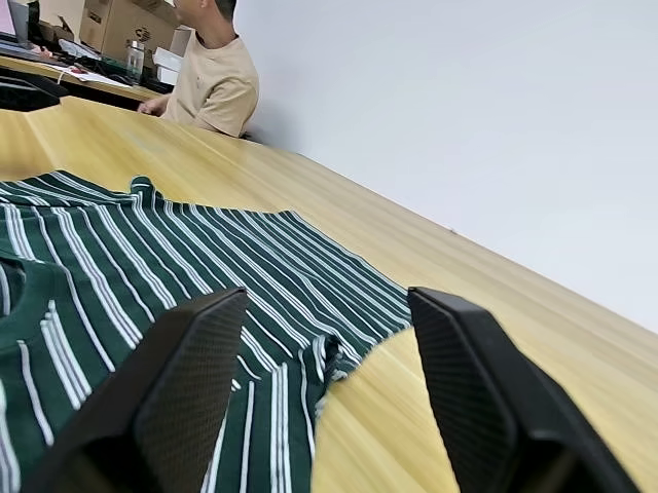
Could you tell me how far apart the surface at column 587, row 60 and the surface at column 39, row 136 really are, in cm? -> 97.9 cm or so.
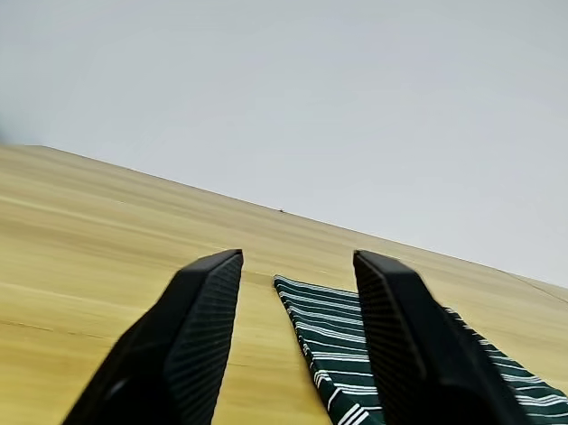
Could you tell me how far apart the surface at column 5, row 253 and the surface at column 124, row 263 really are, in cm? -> 9.6 cm or so.
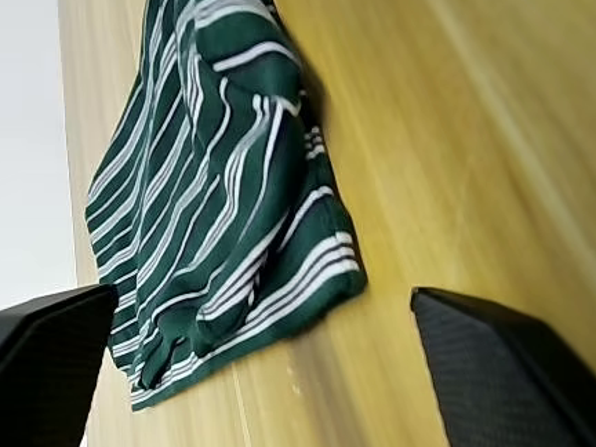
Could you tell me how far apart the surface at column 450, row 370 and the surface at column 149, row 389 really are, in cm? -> 27.0 cm or so.
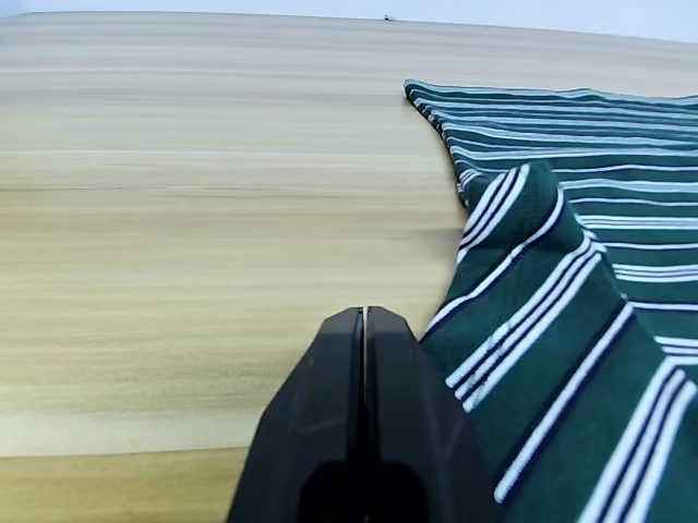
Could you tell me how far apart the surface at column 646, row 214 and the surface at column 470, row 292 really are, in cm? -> 12.1 cm or so.
